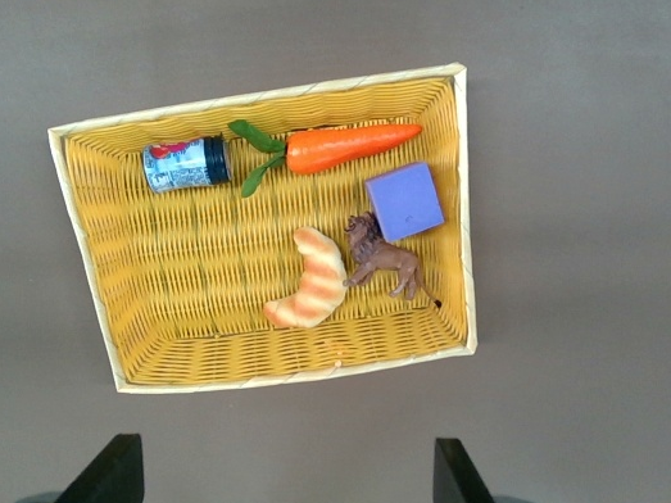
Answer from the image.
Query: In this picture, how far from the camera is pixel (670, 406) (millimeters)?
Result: 615 mm
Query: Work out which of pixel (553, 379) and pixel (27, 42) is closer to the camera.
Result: pixel (27, 42)
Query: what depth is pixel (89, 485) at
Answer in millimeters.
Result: 116 mm
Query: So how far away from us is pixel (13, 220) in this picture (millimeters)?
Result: 531 mm
